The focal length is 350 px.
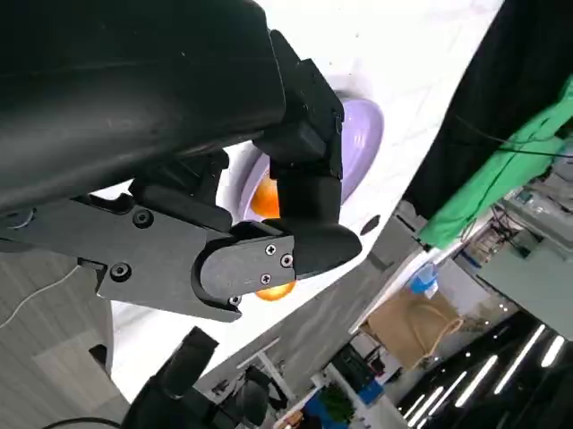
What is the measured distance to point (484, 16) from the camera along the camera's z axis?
431 mm

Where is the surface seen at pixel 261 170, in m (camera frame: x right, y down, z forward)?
(-0.025, -0.039, 0.302)

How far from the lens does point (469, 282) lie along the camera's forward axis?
586.9 cm

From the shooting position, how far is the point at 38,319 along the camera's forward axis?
123.3 centimetres

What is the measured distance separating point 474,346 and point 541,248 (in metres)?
4.568

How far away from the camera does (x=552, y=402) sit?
3.312 m

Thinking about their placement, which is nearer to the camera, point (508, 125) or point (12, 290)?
point (508, 125)

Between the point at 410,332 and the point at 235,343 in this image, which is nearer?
the point at 235,343

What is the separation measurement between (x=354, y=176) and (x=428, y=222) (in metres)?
0.533

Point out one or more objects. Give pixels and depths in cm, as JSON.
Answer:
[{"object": "plate", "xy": [363, 134], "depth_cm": 40.2}]

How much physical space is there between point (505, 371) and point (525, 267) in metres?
3.733

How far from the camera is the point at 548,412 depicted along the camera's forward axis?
3269 millimetres

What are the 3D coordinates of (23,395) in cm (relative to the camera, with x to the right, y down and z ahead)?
(-112.6, 76.1, 146.8)

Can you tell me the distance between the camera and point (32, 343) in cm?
129.8

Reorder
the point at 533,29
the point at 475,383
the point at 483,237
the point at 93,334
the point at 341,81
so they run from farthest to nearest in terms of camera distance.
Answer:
1. the point at 483,237
2. the point at 475,383
3. the point at 93,334
4. the point at 533,29
5. the point at 341,81

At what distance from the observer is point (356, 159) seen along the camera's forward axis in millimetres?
432

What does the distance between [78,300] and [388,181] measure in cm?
124.1

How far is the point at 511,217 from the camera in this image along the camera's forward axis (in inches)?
51.64
